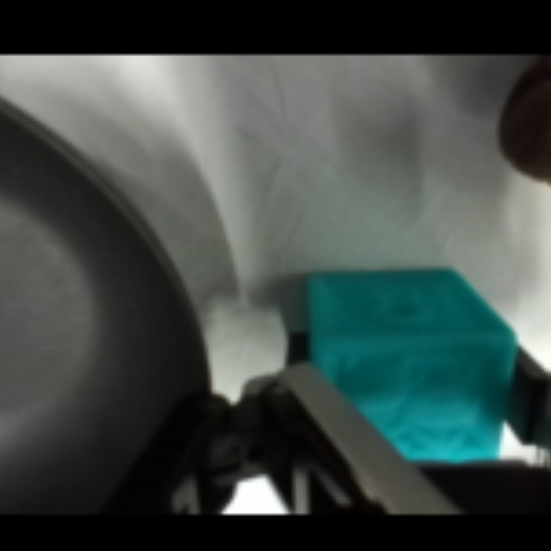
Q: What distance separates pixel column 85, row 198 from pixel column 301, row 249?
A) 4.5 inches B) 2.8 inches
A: B)
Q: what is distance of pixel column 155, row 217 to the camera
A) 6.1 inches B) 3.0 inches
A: A)
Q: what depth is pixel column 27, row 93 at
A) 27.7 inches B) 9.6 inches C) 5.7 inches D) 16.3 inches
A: C)
